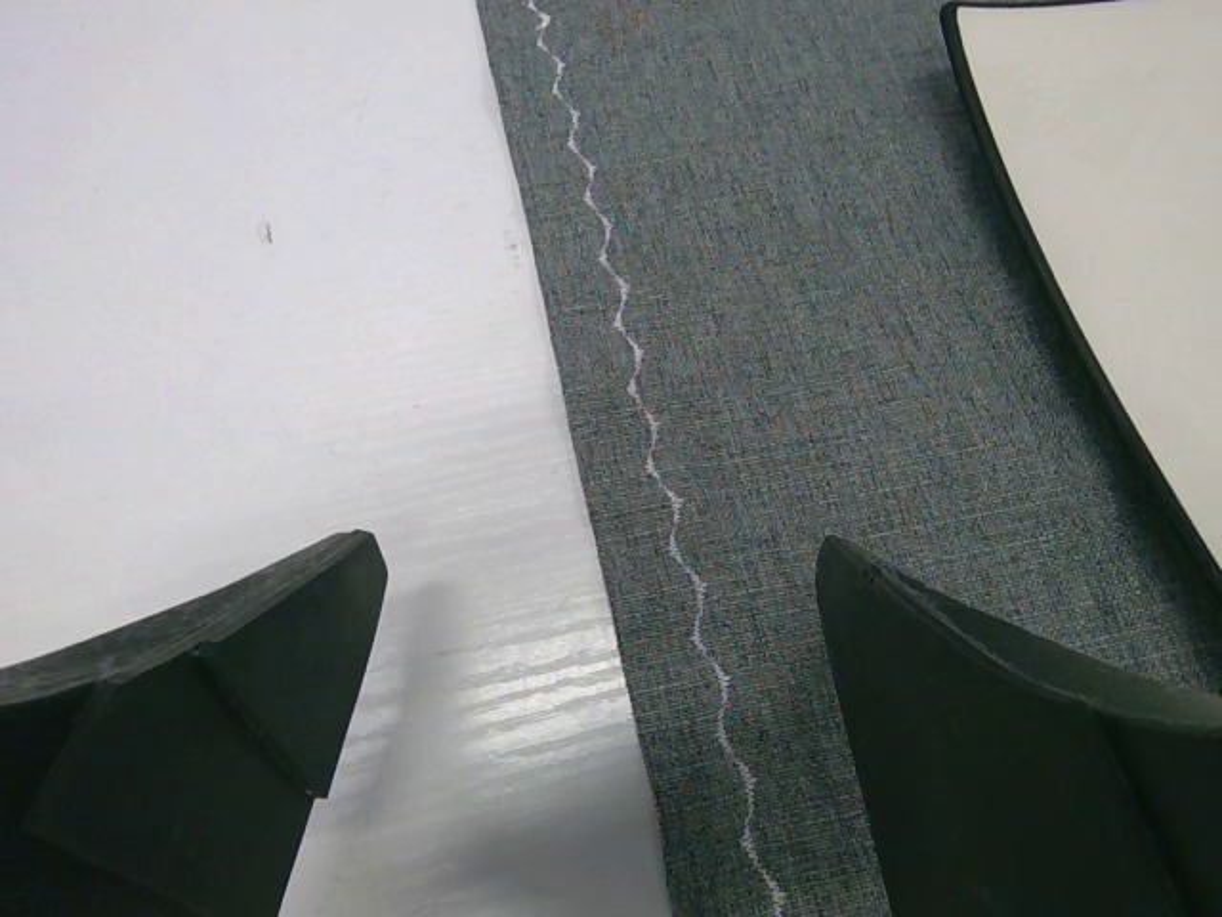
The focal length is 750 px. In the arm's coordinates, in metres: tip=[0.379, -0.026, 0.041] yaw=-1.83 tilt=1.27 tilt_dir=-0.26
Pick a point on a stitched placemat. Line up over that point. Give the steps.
Stitched placemat: pixel (808, 339)
Where the gripper would land: (599, 584)
Gap right in the picture ≈ 0.055 m
Gap up in the picture ≈ 0.068 m
Picture right, in the arm's axes = (cos(yaw), sin(yaw)) = (cos(-1.83), sin(-1.83)) = (-0.256, -0.967)
Picture up, in the arm's axes = (-sin(yaw), cos(yaw)) = (0.967, -0.256)
Move = gap right * picture right + gap up * picture up = 0.055 * (-0.256, -0.967) + 0.068 * (0.967, -0.256) = (0.052, -0.071) m
Goal = tip + move = (0.379, -0.026) + (0.052, -0.071) = (0.431, -0.097) m
Distance to move = sqrt(0.052^2 + (-0.071)^2) = 0.088 m
Lined up already (within 0.02 m)? 0.088 >= 0.02, so no
